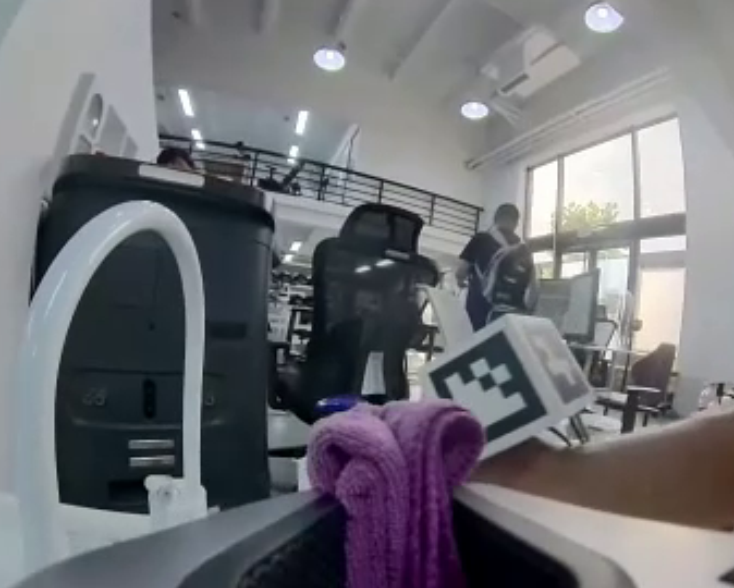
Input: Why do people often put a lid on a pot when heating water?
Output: A lid traps heat and steam, so the water boils sooner and uses less energy.
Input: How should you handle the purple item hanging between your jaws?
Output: Grip it firmly enough that the soft fabric doesn't slip, and keep it clear of anything it could snag on.
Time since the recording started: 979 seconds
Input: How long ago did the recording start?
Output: The recording started 979 seconds ago.
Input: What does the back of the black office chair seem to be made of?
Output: Mesh fabric
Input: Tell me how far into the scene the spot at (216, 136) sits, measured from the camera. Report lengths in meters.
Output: 5.68 meters
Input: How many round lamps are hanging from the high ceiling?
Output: Three
